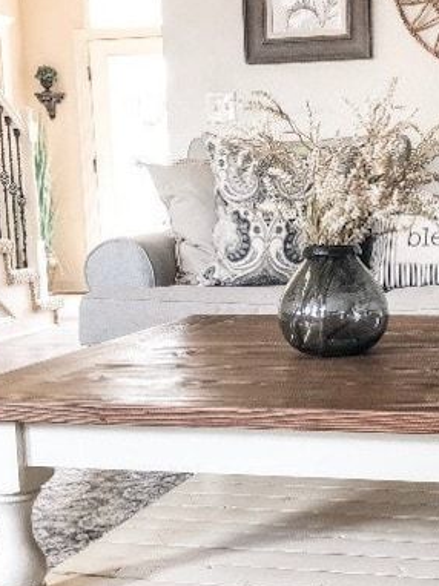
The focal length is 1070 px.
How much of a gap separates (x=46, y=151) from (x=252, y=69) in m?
4.53

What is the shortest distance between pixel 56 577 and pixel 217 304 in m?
1.70

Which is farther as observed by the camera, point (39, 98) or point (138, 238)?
point (39, 98)

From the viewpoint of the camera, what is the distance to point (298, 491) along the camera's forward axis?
229 cm

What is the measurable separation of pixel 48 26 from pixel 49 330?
312cm

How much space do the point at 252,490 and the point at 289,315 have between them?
0.47 metres

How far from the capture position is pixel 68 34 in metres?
8.78

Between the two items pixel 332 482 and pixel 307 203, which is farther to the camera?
pixel 332 482

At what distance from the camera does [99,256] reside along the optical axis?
367cm

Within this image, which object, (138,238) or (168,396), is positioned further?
(138,238)

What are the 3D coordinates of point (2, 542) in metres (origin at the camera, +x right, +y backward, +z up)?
(-0.35, -1.75, -0.40)

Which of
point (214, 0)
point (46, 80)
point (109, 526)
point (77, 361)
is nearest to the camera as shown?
point (77, 361)

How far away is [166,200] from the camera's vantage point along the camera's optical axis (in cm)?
389

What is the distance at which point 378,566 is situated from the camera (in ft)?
5.90

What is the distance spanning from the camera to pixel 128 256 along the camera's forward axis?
11.9ft

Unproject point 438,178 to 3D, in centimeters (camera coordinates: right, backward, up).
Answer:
(41, -201, 22)

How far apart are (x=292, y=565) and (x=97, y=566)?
1.12 feet

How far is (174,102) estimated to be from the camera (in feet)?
15.3

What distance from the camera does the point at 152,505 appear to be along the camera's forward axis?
2.24 metres

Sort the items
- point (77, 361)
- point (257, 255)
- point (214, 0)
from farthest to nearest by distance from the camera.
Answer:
1. point (214, 0)
2. point (257, 255)
3. point (77, 361)

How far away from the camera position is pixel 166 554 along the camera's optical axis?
1932 millimetres

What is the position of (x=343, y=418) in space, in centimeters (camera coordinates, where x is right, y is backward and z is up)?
(17, -150, -18)

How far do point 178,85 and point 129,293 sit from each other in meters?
1.38
